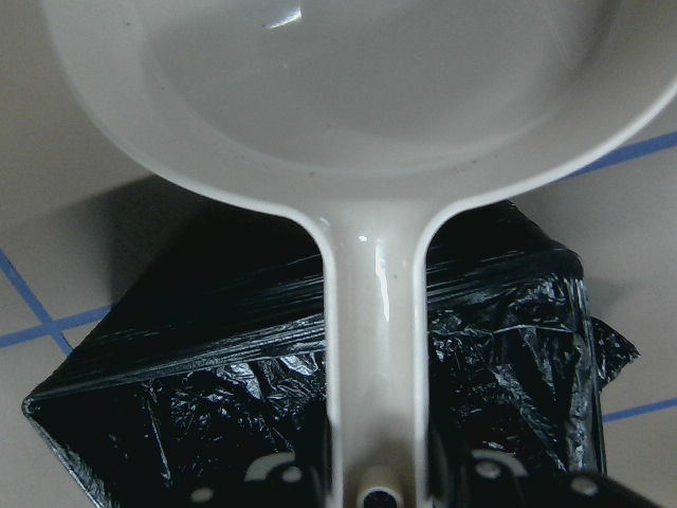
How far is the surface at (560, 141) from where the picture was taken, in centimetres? Close to 16.8 cm.
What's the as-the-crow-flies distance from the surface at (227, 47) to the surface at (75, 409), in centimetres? My estimate is 21.9 cm.
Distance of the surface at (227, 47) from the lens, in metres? Roughly 0.192 m.
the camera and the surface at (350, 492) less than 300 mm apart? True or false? True.
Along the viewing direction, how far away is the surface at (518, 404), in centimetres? That's 30.0 cm.
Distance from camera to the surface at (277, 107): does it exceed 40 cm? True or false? False.
